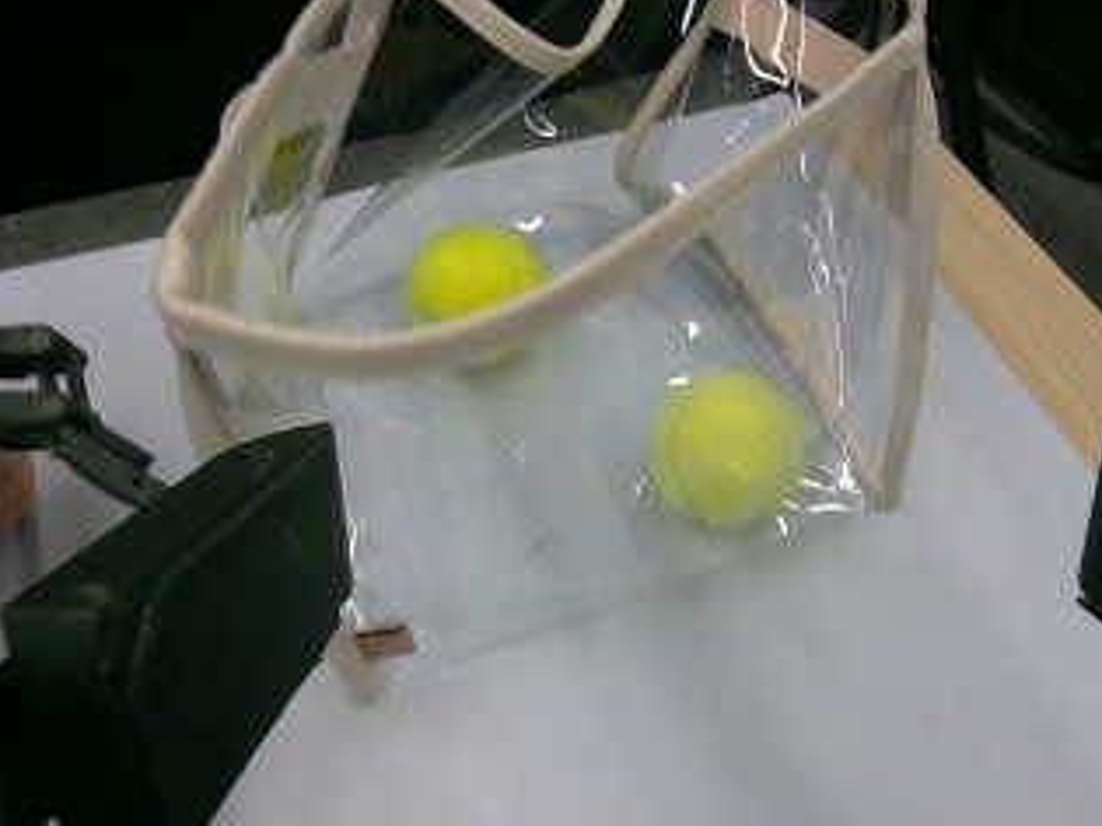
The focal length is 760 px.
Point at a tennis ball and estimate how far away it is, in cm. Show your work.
Position in the image: (725, 428)
Edge pixels: (648, 449), (802, 449)
Size in pixels = 802 − 648 = 154 px
Real size ≈ 6.3 cm
Distance from the camera = focal length × real size ÷ size in pixels = 760 × 6.3 ÷ 154 = 31.1 cm
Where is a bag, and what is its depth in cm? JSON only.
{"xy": [617, 432], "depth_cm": 37.0}
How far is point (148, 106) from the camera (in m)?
1.11
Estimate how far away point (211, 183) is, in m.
0.15
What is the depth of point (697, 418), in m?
0.30
